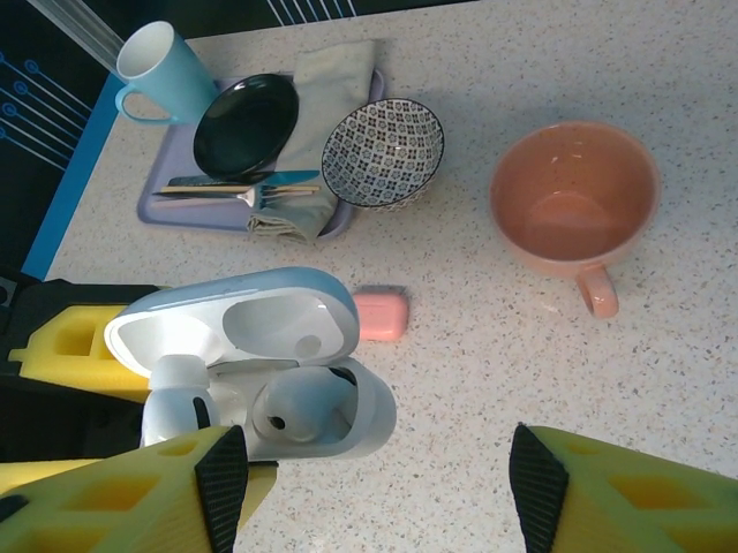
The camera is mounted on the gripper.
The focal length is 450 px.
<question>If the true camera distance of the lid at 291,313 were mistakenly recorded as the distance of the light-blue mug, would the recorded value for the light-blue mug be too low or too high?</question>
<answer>too low</answer>
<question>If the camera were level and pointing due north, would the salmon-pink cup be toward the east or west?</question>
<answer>east</answer>
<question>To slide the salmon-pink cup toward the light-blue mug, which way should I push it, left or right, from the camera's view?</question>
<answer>left</answer>
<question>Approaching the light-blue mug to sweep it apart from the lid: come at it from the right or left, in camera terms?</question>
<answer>right</answer>
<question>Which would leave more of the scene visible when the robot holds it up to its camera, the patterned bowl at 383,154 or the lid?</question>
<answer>the lid</answer>
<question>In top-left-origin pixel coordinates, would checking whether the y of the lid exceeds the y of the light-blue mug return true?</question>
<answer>yes</answer>
